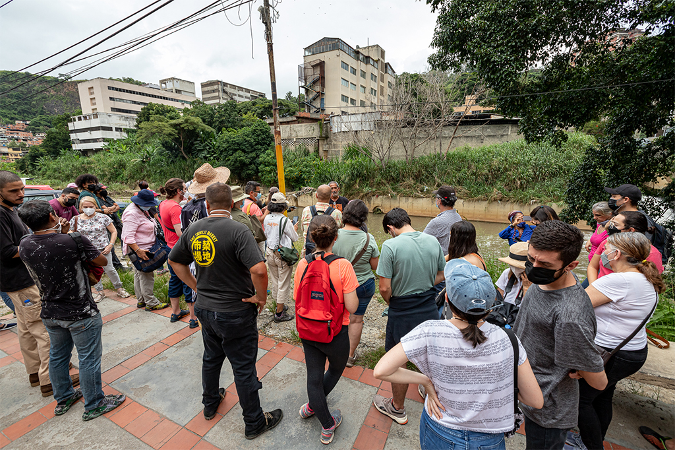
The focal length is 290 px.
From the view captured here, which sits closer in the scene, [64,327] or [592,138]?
[64,327]

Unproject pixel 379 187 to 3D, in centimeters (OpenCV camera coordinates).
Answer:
(238, -212, 1633)

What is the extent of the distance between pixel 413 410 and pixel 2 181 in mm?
4263

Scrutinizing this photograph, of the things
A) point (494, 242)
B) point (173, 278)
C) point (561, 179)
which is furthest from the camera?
point (561, 179)

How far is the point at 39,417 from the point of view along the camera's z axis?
2383 mm

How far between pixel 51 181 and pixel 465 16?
36.2m

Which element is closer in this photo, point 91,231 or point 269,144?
point 91,231

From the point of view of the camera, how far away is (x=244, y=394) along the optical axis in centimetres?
211

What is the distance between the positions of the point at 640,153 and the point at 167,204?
7.58 meters

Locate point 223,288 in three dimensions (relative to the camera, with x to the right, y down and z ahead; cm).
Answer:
(-83, 46, 209)

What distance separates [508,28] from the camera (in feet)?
16.7

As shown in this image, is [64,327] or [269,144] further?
[269,144]

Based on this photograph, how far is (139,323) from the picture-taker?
150 inches

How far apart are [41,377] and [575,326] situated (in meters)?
4.12

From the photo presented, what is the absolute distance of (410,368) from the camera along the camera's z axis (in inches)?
112

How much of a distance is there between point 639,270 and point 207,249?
110 inches

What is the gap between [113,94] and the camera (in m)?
49.8

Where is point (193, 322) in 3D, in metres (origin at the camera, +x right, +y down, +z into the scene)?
(-1.82, 1.23, 3.63)

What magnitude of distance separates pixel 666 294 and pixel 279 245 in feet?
19.4

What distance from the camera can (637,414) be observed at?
2359mm

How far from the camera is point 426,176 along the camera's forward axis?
1581 centimetres

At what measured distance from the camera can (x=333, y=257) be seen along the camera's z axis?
6.61 feet

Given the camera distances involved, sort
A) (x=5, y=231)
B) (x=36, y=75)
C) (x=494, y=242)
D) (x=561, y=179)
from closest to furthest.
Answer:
(x=5, y=231), (x=36, y=75), (x=494, y=242), (x=561, y=179)
